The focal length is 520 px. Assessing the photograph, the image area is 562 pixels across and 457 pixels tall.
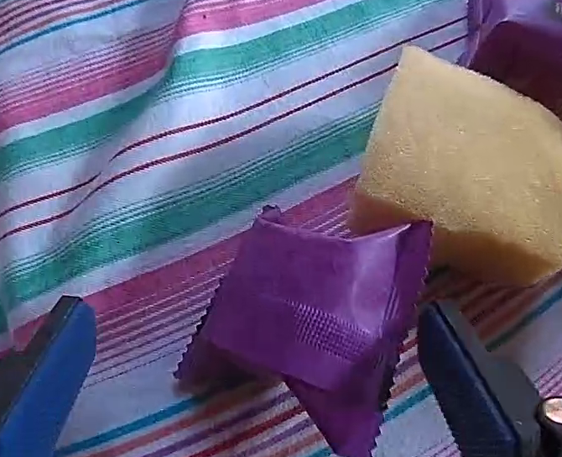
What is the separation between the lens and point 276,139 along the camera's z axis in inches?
6.63

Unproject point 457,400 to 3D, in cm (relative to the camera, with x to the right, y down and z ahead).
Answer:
(3.5, 3.5, 9.5)

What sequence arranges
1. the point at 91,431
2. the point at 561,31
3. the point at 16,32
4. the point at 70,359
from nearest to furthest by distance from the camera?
1. the point at 70,359
2. the point at 91,431
3. the point at 561,31
4. the point at 16,32

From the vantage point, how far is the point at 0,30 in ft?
0.596

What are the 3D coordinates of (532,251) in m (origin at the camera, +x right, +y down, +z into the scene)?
(0.065, 0.007, 0.123)

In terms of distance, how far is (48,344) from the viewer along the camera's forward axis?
9.3 centimetres

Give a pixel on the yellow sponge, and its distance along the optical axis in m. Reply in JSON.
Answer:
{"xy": [472, 177], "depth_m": 0.127}

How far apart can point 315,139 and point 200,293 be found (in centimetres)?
6.3

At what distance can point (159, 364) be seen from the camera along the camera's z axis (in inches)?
5.58

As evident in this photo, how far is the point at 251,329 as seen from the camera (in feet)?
0.381

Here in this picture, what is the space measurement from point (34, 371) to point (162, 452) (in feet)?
0.204

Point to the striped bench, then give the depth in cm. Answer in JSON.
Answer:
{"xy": [107, 47], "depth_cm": 17.8}

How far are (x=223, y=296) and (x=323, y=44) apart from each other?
0.105 m

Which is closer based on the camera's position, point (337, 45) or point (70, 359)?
point (70, 359)

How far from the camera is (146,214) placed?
15.2cm

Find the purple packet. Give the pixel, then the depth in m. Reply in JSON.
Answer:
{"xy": [314, 313], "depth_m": 0.111}

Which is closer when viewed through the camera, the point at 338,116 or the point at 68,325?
the point at 68,325

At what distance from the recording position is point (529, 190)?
0.422 feet

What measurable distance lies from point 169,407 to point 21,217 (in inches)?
3.02

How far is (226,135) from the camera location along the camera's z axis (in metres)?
0.165
